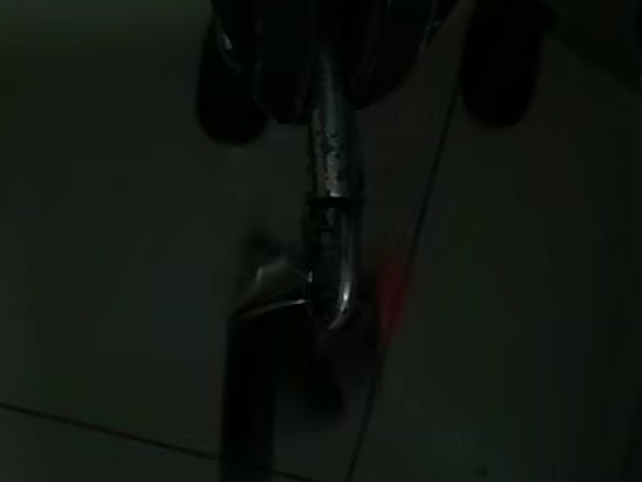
pixel (222,179) distance to camera:
64.4 centimetres
pixel (166,467) camera range:
67.2 centimetres
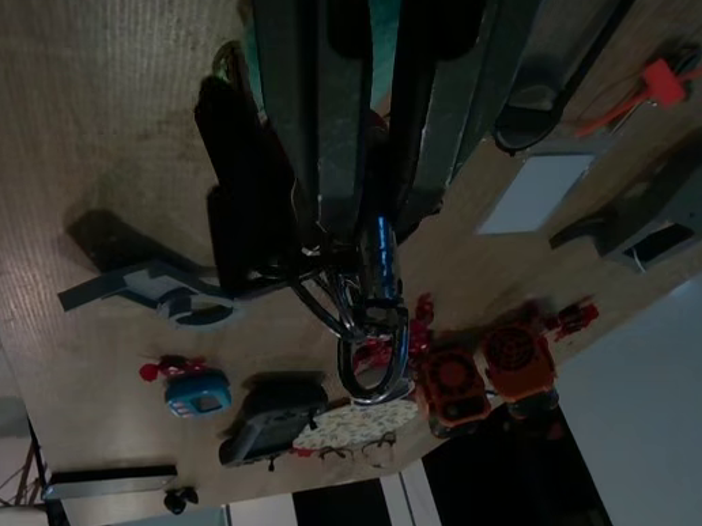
pixel (539,375) distance to camera:
55.7 centimetres
pixel (188,174) camera range:
28.2 centimetres
